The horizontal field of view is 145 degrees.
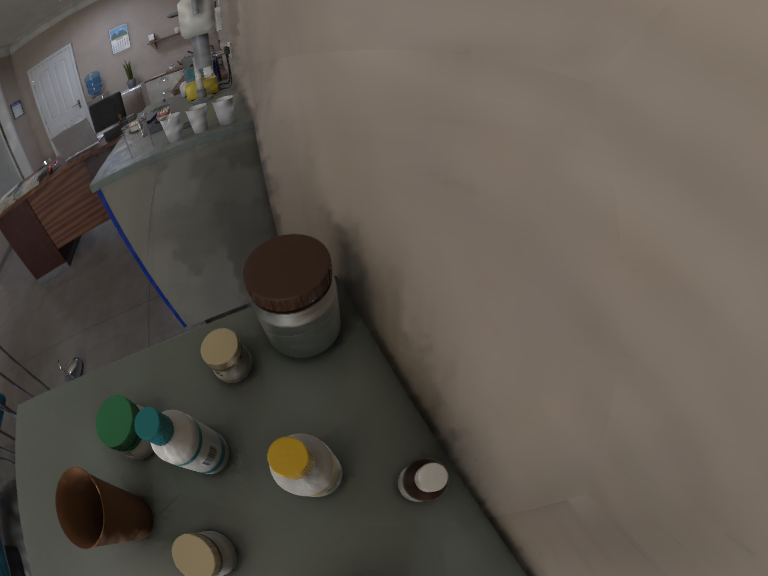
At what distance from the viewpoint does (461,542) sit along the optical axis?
18.2 cm

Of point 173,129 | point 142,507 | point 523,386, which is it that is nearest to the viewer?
point 523,386

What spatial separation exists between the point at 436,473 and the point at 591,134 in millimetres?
187

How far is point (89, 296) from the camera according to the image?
1347 millimetres

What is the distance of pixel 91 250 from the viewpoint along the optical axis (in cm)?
162.6

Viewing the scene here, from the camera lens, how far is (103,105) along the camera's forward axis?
1.673m

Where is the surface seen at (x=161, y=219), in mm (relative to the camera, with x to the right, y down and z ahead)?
(-730, -225, 791)

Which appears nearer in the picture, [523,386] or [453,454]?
[523,386]

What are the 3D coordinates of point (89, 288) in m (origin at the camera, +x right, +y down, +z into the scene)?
(-2.031, 0.003, 1.388)

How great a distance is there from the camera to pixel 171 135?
2.168ft

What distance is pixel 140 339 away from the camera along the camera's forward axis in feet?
3.964

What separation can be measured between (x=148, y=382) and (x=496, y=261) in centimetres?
35.4

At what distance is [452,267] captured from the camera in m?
0.144

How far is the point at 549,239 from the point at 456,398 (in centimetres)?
13.7

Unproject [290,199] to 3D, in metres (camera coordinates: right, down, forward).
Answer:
(-0.177, -0.168, 0.539)

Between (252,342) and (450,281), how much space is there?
0.236 metres

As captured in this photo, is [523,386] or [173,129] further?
[173,129]

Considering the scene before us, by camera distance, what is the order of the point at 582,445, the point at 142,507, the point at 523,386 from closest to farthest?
the point at 582,445 < the point at 523,386 < the point at 142,507

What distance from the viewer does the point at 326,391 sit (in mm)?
270

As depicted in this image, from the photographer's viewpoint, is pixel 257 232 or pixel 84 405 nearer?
pixel 84 405

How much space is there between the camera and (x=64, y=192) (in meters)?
1.179

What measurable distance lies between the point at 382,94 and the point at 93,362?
6.269 feet

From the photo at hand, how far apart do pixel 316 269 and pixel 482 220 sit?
15.5 cm
